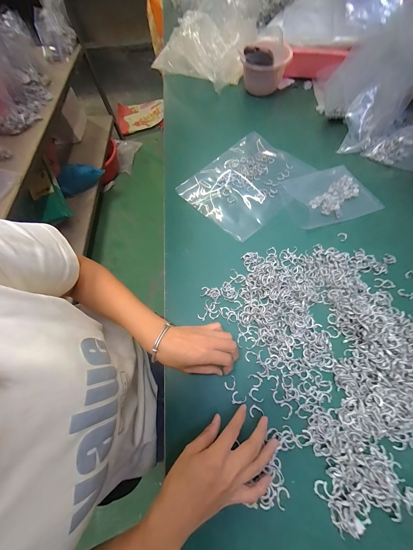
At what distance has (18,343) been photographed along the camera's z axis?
170mm

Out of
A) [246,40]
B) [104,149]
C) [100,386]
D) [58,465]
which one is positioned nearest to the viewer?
[58,465]

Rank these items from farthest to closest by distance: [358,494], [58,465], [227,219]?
1. [227,219]
2. [358,494]
3. [58,465]

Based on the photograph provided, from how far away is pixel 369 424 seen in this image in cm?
28.3

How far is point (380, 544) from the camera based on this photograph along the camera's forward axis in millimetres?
245

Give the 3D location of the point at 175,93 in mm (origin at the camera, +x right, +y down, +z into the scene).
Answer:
(-95, -559, 631)

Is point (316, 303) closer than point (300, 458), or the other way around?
point (300, 458)

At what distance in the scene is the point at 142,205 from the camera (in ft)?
4.635

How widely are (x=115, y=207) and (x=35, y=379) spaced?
1.462 metres

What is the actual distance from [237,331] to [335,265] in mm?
225

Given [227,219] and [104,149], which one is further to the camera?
[104,149]

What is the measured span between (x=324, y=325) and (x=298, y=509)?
9.76 inches

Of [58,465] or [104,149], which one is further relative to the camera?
[104,149]

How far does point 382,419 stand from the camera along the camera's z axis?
0.920 ft

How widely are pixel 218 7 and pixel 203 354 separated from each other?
1.108 metres

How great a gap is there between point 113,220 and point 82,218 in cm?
23.8

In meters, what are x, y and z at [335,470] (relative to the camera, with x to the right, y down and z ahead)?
(0.173, 0.261, 0.273)

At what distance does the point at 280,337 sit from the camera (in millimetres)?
343

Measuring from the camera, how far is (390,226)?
435mm

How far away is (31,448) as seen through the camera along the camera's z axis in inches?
6.35

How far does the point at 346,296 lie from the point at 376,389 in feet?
0.463

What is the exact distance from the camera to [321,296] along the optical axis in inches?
14.88

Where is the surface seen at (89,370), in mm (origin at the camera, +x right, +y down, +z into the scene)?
(-120, 98, 209)
